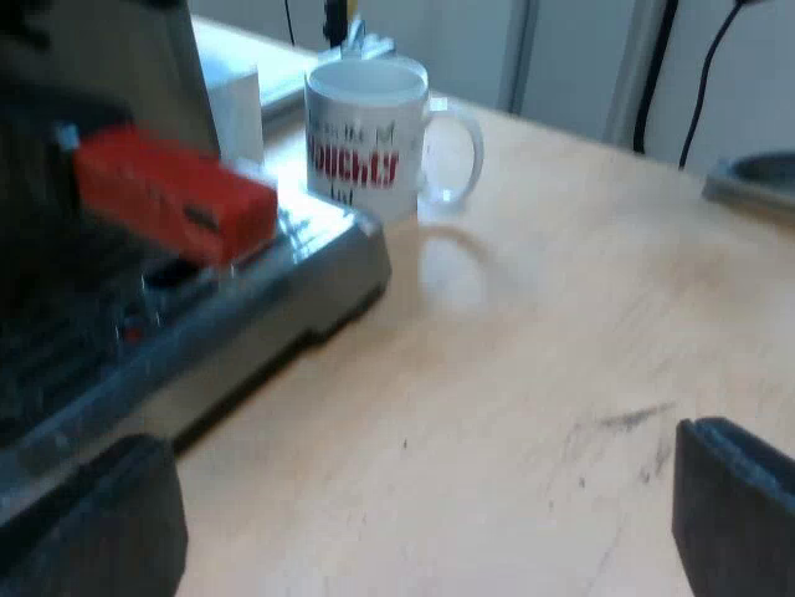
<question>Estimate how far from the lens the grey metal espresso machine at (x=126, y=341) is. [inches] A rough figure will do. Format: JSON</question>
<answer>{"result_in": 13}</answer>
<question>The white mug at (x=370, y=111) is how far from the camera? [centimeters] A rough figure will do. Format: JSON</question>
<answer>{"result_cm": 47}</answer>
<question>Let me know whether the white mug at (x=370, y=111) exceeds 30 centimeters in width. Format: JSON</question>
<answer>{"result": false}</answer>
